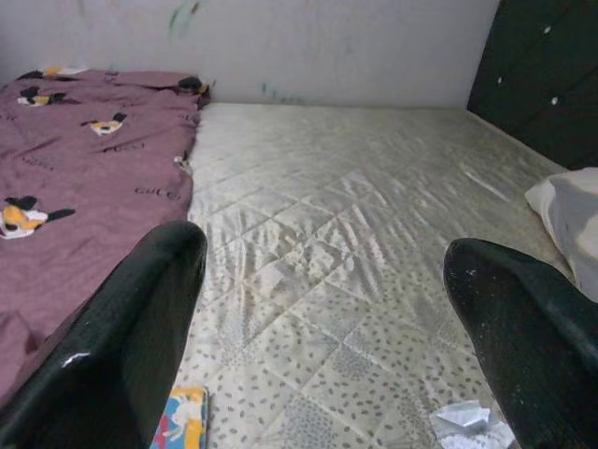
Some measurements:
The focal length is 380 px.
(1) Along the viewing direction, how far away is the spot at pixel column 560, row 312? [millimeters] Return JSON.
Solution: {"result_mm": 63}
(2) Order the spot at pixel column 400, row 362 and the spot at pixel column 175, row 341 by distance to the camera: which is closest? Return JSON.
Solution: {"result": "spot at pixel column 175, row 341"}
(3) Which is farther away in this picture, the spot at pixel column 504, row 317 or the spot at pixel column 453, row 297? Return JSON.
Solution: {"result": "spot at pixel column 453, row 297"}
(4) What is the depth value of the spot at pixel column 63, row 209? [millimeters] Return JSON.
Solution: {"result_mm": 696}
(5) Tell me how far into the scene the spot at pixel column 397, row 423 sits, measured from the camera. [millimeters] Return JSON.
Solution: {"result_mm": 434}
